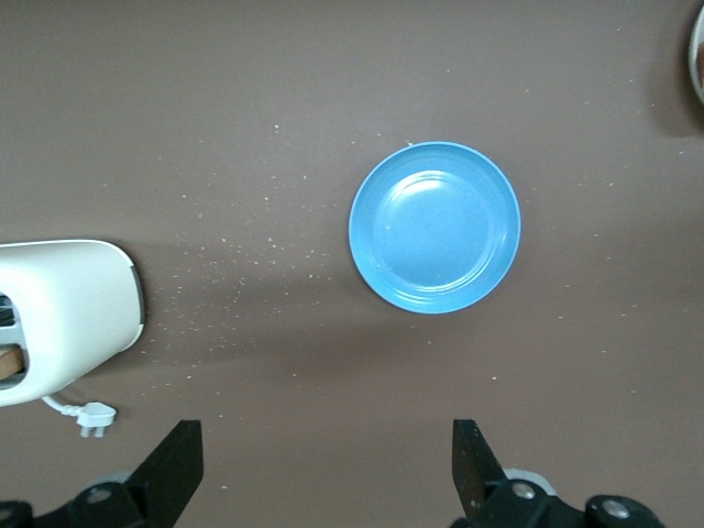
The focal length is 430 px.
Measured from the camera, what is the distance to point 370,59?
48.1 centimetres

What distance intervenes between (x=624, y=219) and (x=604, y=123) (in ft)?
0.393

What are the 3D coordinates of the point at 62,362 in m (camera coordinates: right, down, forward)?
(-0.251, 0.080, 0.361)

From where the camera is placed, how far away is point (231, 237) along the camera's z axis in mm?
504

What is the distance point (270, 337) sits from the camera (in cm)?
52.6

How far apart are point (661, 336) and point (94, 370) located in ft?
2.383

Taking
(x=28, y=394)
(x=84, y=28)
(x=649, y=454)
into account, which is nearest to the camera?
(x=28, y=394)

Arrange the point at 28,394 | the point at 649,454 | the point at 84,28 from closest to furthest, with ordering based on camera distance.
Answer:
the point at 28,394 → the point at 84,28 → the point at 649,454

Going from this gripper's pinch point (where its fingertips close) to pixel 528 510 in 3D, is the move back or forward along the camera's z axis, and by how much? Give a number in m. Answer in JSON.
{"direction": "back", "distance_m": 0.068}

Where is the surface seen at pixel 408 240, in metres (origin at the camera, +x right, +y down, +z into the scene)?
(0.063, -0.034, 0.508)

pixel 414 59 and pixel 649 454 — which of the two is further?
pixel 649 454

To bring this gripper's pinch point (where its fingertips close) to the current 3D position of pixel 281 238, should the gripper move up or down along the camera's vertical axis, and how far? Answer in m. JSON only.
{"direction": "up", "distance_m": 0.098}

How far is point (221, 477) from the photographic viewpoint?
1.816ft

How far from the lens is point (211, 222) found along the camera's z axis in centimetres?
50.0

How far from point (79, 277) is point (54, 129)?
0.662 feet

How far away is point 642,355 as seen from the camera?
1.827ft

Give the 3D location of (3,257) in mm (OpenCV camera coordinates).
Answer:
(-298, -9, 357)

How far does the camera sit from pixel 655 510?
59.5 centimetres

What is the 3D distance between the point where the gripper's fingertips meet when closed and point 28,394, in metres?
0.333

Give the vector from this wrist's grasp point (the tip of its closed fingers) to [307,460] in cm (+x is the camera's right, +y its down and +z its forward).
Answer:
(-5.3, 18.9, 39.1)

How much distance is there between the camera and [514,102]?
49.7cm

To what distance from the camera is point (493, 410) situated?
55.8cm

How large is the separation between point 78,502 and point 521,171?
518mm

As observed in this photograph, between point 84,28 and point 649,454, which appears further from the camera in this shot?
point 649,454

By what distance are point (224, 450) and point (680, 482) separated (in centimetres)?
62.5

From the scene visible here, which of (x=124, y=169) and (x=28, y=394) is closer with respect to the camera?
(x=28, y=394)

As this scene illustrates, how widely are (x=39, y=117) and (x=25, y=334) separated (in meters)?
0.270
